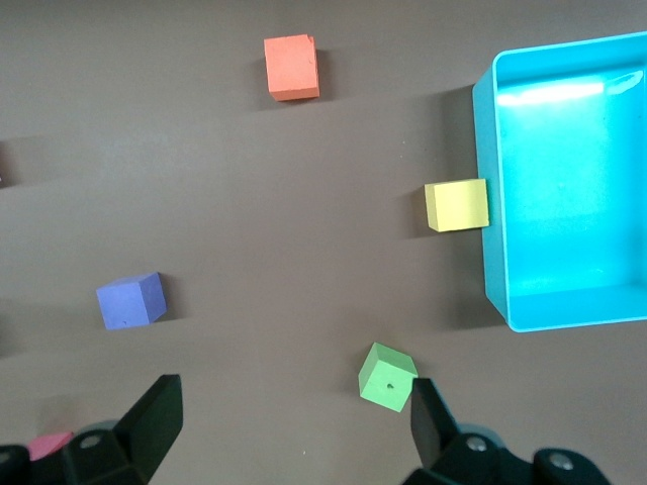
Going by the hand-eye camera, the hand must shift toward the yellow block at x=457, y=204 up.
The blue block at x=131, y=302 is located 17 inches from the end effector's fingertips.
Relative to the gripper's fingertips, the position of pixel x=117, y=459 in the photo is lower.
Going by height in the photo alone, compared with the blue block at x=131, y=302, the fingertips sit lower.
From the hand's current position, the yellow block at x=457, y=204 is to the right.
